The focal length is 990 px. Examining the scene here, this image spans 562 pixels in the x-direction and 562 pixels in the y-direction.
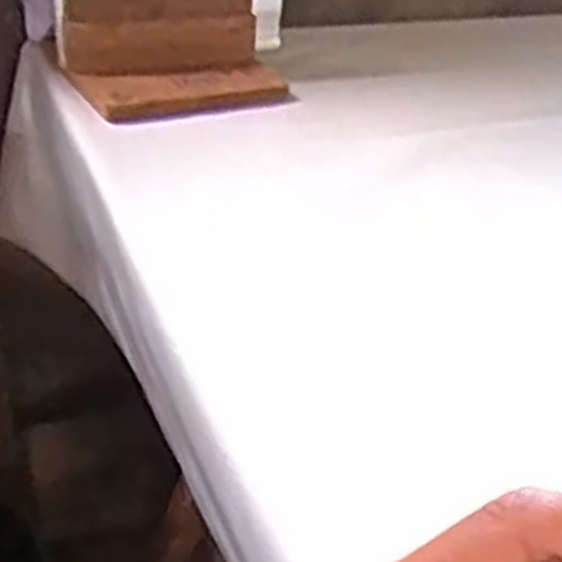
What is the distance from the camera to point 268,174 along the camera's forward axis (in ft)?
3.171

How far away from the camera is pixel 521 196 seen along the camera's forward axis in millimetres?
1024

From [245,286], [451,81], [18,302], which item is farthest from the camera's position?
[18,302]

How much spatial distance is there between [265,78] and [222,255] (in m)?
0.278

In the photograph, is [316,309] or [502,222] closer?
[316,309]

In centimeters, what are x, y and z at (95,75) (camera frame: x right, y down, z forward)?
(-18.6, -20.4, 103.1)

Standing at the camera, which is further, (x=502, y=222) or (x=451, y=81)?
(x=451, y=81)

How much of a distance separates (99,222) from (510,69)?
0.551m

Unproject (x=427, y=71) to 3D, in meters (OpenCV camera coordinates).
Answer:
(0.169, -0.239, 1.166)

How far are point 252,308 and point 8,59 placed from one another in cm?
50.5

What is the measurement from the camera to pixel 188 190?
918 mm

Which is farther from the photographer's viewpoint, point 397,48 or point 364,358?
point 397,48

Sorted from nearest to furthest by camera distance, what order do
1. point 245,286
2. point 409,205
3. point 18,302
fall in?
point 245,286, point 409,205, point 18,302

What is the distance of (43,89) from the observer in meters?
1.118

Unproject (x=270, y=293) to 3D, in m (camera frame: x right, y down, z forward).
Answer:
(-0.010, 0.012, 0.899)

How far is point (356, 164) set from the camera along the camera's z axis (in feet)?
3.305

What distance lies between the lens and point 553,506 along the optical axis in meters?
0.188

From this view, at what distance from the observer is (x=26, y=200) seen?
1176 mm

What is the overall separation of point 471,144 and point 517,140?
5.7 centimetres

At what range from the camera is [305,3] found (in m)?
1.366

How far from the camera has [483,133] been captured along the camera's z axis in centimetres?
108.7

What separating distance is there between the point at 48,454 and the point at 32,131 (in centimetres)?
53.4

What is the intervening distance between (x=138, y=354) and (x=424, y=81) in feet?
1.575
